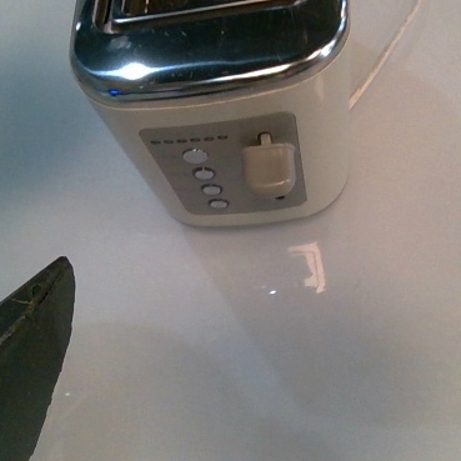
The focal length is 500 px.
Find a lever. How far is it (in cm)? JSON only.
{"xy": [269, 165], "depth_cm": 26.4}
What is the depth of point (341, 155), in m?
0.33
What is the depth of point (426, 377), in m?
0.32
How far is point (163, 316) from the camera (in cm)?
36.9
